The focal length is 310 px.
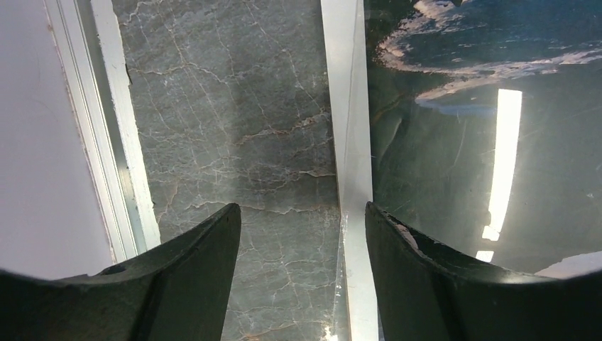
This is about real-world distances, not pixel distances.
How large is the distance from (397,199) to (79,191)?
0.228 meters

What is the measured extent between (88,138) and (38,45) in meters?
0.064

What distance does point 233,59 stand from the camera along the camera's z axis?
139 millimetres

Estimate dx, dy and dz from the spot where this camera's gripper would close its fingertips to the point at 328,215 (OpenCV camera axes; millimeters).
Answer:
(14, 4, 10)

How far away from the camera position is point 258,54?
0.137 metres

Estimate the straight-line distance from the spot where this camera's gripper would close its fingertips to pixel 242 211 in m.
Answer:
0.037

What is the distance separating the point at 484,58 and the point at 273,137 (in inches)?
3.74

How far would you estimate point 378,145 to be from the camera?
13.9cm

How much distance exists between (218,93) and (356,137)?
0.068m

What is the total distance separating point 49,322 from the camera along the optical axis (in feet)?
0.139

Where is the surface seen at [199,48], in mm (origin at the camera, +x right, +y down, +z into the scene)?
(-49, -56, 140)

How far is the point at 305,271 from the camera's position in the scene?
0.175 meters

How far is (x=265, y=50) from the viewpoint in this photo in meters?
0.136

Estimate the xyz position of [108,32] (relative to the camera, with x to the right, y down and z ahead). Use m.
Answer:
(-0.095, -0.067, 0.145)

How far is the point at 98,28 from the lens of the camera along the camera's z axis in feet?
0.494

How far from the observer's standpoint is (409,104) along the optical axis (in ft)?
0.429

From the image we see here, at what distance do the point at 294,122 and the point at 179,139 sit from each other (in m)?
0.061

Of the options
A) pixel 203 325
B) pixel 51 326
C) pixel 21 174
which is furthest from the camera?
pixel 21 174

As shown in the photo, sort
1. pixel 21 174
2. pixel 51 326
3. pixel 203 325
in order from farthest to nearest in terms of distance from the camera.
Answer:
1. pixel 21 174
2. pixel 203 325
3. pixel 51 326

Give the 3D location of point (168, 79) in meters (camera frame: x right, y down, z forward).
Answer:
(-0.066, -0.045, 0.148)

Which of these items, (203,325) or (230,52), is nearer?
(203,325)

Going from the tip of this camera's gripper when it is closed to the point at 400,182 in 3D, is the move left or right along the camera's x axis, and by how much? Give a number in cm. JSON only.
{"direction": "right", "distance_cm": 4.6}

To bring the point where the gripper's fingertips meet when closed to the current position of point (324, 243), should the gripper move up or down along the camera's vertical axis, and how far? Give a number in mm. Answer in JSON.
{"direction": "down", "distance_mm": 20}

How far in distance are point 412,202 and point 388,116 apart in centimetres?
4.3

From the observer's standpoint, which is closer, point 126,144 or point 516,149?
point 516,149

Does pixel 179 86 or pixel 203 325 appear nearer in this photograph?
pixel 203 325

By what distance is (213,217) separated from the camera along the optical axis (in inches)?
4.81
